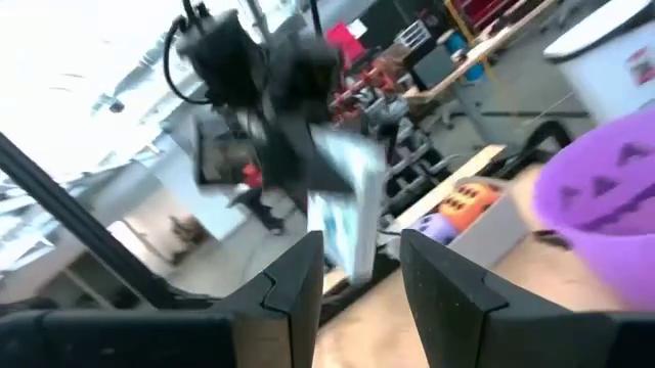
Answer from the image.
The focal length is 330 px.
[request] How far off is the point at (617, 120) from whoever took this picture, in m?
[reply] 0.349 meters
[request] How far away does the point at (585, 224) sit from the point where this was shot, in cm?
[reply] 38.2 centimeters
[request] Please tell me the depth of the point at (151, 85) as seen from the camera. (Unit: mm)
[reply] 4568 millimeters
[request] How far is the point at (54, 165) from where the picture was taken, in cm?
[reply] 414.0 centimeters
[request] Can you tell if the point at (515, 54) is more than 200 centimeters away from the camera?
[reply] yes
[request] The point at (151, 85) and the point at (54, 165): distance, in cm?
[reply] 157.7 centimeters
